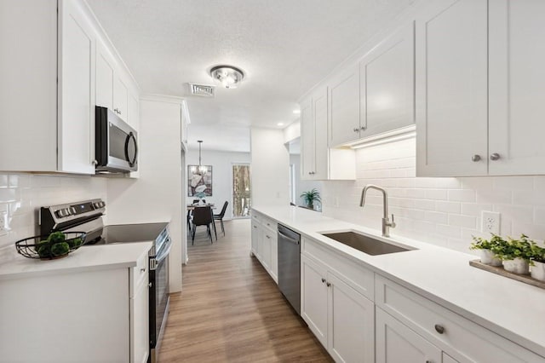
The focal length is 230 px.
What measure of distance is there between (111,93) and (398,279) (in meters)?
2.29

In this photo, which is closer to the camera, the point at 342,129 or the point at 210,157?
the point at 342,129

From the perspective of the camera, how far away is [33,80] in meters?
1.13

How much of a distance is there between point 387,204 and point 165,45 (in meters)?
2.17

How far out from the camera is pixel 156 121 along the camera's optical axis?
2801 millimetres

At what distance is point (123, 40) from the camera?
1.71 m

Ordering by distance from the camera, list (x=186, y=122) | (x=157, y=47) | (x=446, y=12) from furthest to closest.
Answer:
1. (x=186, y=122)
2. (x=157, y=47)
3. (x=446, y=12)

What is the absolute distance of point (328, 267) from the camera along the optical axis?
168 centimetres

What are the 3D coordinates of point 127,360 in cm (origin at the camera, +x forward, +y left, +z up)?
(132, 82, -101)

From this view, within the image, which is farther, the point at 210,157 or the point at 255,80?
the point at 210,157

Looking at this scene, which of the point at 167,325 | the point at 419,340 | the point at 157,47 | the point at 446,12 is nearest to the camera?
the point at 419,340

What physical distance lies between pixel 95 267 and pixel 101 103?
113 centimetres

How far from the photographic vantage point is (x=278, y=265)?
267cm

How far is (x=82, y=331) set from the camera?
4.09 ft

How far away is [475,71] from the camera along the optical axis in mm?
1077

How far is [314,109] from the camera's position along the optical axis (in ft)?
8.44

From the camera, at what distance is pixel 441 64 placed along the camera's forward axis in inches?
48.4

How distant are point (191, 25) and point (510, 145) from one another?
72.8 inches

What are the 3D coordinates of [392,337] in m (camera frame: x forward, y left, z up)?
(1.13, -0.58, -0.75)

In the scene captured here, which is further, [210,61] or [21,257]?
[210,61]

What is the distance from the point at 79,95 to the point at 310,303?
2.18 m

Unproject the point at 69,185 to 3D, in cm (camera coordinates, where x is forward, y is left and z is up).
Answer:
(186, 161, -3)

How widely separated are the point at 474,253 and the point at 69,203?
279 cm
